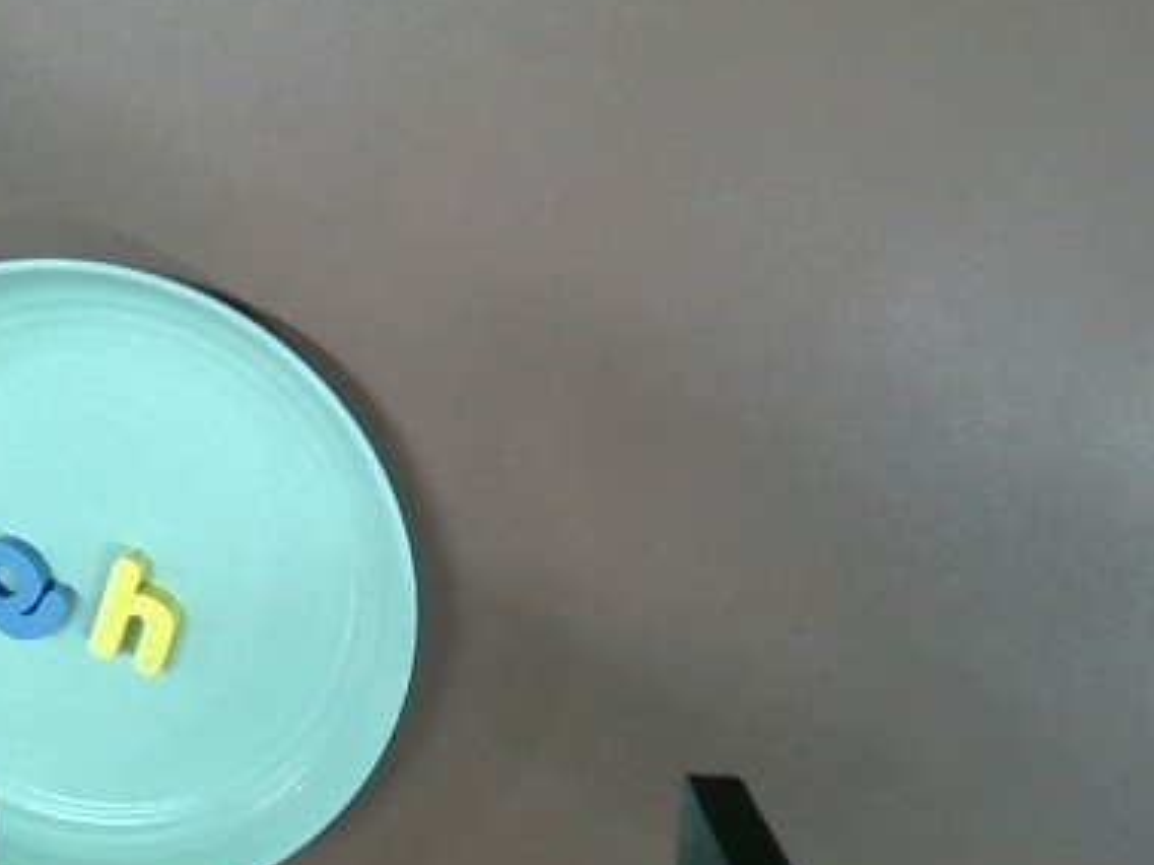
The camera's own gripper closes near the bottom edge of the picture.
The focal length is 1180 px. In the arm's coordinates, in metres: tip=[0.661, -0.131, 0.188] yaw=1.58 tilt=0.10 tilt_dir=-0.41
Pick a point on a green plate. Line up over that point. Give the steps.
Green plate: at (312, 467)
Going straight down, the gripper lands at: (395, 500)
Error right in the image ≈ -0.026 m
Error up in the image ≈ 0.005 m
Image right, in the arm's axes = (cos(yaw), sin(yaw)) = (cos(1.58), sin(1.58)) = (-0.009, 1.000)
Image up, in the arm's axes = (-sin(yaw), cos(yaw)) = (-1.000, -0.009)
Move = error right * image right + error up * image up = -0.026 * (-0.009, 1.000) + 0.005 * (-1.000, -0.009) = (-0.005, -0.026) m
Goal = tip + move = (0.661, -0.131) + (-0.005, -0.026) = (0.656, -0.157) m
Distance to move = sqrt((-0.005)^2 + (-0.026)^2) = 0.026 m
Already lined up (within 0.02 m)? 0.026 >= 0.02, so no
